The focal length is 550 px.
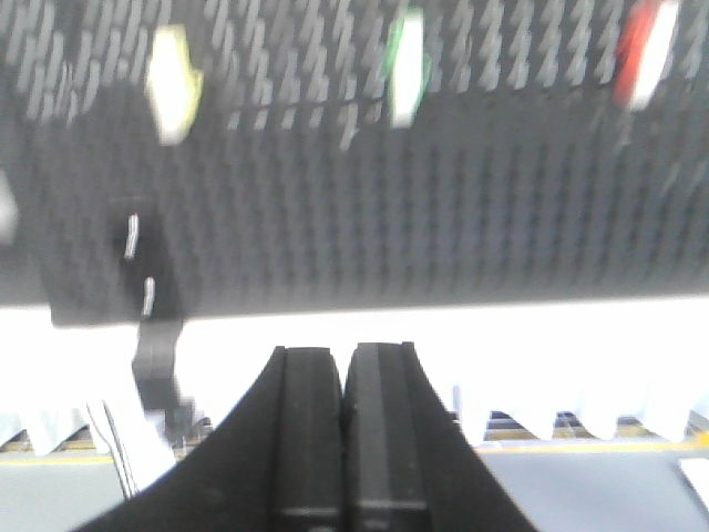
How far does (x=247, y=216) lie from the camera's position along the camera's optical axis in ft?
1.165

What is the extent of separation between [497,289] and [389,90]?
0.506 ft

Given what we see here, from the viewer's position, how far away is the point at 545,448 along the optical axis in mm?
1340

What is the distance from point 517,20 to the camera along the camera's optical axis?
301 millimetres

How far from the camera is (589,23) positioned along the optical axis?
11.85 inches

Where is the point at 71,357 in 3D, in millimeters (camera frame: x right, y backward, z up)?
(-194, -393, -81)

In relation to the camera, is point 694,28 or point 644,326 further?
point 644,326

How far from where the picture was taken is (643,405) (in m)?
1.338

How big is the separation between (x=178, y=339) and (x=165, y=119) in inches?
5.64

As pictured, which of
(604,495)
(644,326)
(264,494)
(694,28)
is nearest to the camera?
(264,494)

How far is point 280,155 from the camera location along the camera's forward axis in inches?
13.26

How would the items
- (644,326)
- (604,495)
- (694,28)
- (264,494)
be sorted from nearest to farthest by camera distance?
(264,494), (694,28), (644,326), (604,495)

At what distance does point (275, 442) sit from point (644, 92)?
32.1 cm

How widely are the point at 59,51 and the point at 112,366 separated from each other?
0.208 meters

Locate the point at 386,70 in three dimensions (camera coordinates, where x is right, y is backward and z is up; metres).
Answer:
(0.025, -0.312, 0.099)

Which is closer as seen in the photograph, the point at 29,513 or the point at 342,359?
the point at 342,359

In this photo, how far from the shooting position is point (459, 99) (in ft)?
1.047

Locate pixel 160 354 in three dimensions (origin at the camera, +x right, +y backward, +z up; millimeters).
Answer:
(-121, -363, -73)

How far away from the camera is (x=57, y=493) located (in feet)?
4.285

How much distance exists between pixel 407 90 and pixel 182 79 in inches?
5.11

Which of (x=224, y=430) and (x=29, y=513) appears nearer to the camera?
(x=224, y=430)

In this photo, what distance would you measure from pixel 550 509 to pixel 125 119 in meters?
1.233

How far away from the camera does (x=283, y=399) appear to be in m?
0.091
